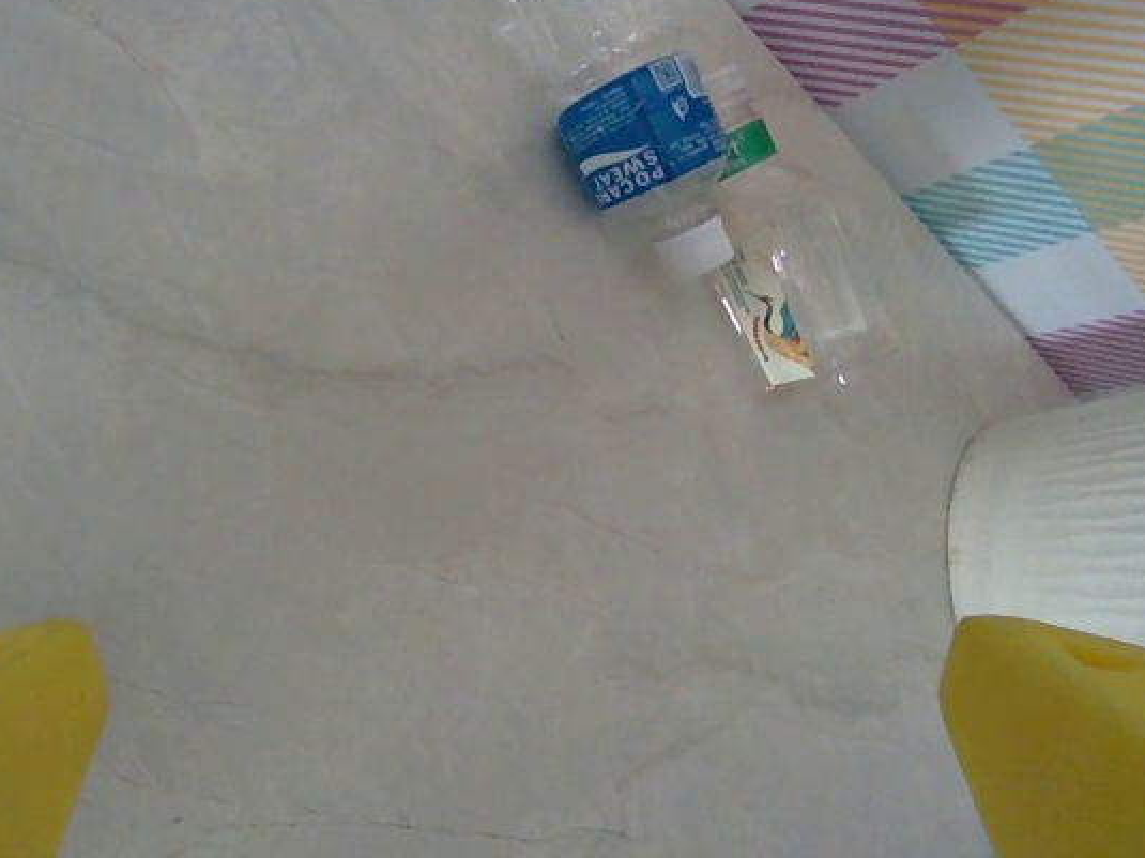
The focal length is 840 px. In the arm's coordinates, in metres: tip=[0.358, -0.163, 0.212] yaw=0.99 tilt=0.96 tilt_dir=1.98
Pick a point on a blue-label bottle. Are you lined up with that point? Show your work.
Blue-label bottle: pixel (638, 152)
Going straight down, the gripper lands at: (102, 630)
Offset right in the picture ≈ 0.163 m
Offset up in the picture ≈ 0.180 m
Picture right, in the arm's axes = (cos(yaw), sin(yaw)) = (cos(0.99), sin(0.99)) = (0.549, 0.836)
Picture up, in the arm's axes = (-sin(yaw), cos(yaw)) = (-0.836, 0.549)
Move = offset right * picture right + offset up * picture up = 0.163 * (0.549, 0.836) + 0.180 * (-0.836, 0.549) = (-0.061, 0.235) m
New position = tip + move = (0.358, -0.163) + (-0.061, 0.235) = (0.297, 0.072) m
Length of the move = sqrt((-0.061)^2 + 0.235^2) = 0.243 m
Lined up (within 0.02 m)? 0.243 >= 0.02, so no
